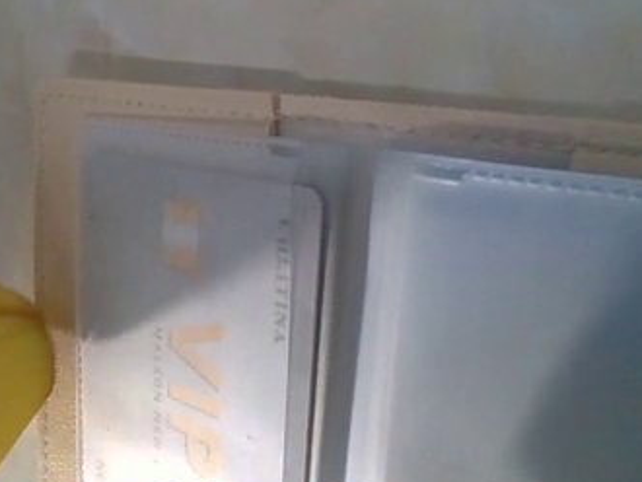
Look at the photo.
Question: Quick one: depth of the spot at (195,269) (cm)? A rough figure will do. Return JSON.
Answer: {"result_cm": 13}

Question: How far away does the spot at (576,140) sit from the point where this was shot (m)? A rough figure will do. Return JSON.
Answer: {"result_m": 0.09}

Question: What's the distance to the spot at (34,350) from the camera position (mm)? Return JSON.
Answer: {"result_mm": 133}

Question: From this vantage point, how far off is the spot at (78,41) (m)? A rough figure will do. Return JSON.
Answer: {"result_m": 0.15}

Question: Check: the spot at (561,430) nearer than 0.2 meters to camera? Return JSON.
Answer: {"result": true}

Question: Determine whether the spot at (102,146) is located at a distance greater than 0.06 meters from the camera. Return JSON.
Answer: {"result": true}

